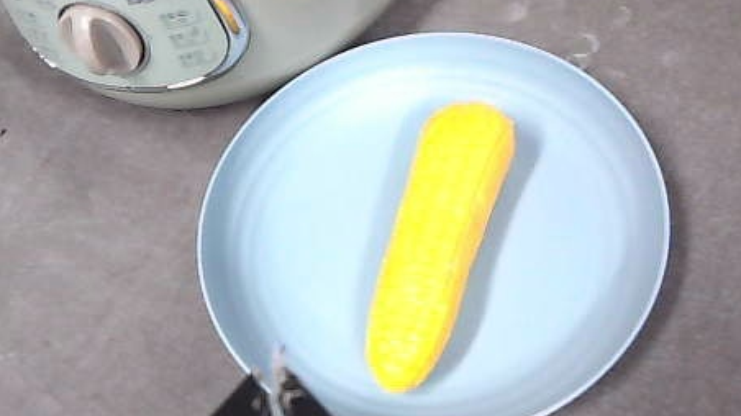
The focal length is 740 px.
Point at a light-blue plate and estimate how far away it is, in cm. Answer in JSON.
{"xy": [309, 182], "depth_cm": 36.8}
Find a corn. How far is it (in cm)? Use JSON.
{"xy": [464, 149], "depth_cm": 31.2}
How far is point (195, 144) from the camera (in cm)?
40.4
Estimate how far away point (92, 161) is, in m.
0.42
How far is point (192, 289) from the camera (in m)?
0.36
